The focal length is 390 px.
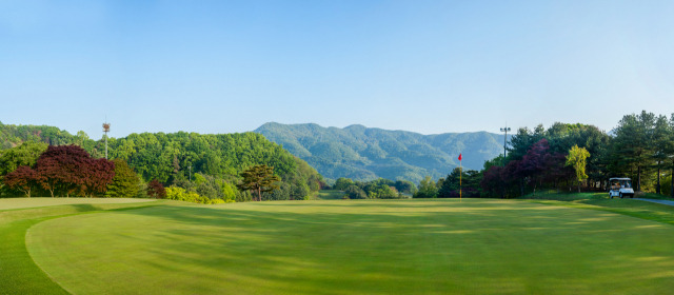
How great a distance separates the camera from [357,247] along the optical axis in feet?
32.0

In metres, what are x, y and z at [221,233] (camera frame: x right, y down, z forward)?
(-3.70, 2.75, 12.37)

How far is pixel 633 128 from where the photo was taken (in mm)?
41219

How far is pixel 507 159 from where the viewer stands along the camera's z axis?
67.8 meters

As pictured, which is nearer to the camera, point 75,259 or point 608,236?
point 75,259

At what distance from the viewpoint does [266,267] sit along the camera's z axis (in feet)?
24.7

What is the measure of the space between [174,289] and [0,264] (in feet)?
12.9

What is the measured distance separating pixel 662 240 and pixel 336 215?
491 inches

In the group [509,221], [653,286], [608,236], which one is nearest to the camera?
[653,286]

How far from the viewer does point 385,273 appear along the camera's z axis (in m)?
7.05

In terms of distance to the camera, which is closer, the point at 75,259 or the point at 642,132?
the point at 75,259

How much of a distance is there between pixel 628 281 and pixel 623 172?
49.5 metres

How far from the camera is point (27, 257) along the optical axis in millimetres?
7961

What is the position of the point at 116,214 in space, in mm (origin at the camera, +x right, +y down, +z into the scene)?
(-10000, 3031, 17469)

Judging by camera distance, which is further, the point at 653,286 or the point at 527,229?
the point at 527,229

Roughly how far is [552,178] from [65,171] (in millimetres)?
58292

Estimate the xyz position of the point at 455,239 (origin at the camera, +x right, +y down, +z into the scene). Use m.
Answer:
(3.37, 2.62, 10.96)

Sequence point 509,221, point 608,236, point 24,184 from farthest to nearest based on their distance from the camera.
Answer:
point 24,184, point 509,221, point 608,236

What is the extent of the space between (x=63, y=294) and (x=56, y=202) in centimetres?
2147

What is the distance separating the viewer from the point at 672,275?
277 inches

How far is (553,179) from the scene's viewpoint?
55781mm

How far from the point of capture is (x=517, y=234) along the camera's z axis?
12156 millimetres

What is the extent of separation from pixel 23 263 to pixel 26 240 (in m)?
3.25
